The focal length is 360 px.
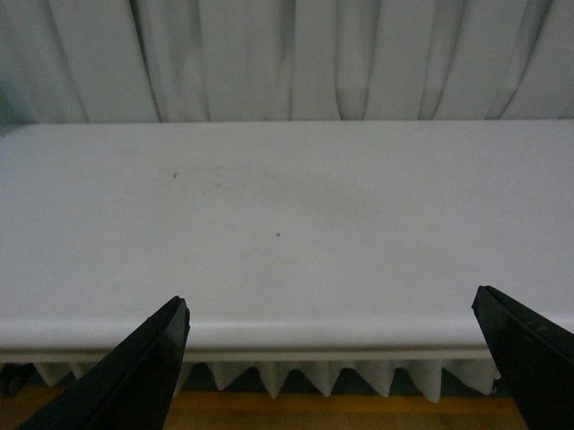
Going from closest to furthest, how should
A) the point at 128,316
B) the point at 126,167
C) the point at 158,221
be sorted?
the point at 128,316 → the point at 158,221 → the point at 126,167

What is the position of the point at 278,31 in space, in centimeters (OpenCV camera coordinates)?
(-1.4, -29.7, 56.1)

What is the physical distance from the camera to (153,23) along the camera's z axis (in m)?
0.544

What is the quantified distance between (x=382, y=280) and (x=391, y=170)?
239 mm

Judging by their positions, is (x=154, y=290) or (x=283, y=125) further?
(x=283, y=125)

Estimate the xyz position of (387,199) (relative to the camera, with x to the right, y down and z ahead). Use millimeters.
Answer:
(131, -26, 471)

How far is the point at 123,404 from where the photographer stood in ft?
0.226

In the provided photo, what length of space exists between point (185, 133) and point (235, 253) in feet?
1.100

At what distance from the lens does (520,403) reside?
84 mm

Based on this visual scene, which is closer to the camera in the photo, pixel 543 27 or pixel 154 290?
pixel 154 290

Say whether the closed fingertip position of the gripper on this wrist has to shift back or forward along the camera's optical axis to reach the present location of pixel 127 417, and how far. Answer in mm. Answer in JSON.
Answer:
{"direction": "back", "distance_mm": 30}

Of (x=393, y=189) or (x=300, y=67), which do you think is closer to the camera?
(x=393, y=189)

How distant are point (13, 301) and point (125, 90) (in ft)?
1.366

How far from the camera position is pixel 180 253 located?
0.389 meters

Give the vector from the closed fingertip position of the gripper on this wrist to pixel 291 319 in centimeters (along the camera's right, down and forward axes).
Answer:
(-0.5, 6.5, 21.2)

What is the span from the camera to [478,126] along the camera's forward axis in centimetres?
65.2

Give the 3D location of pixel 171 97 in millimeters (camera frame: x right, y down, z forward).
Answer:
(-203, -215, 625)

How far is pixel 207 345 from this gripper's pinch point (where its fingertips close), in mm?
233

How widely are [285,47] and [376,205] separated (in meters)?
0.313

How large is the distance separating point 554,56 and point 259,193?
540 millimetres

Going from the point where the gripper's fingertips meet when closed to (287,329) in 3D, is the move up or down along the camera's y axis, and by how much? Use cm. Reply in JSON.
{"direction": "down", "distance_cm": 7.2}

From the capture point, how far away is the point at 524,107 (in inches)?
25.05

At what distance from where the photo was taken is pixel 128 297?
335 mm

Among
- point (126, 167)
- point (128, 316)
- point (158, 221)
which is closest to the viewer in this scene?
point (128, 316)

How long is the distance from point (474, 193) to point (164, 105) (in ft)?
1.745

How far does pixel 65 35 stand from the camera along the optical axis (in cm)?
56.5

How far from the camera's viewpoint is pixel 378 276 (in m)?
0.355
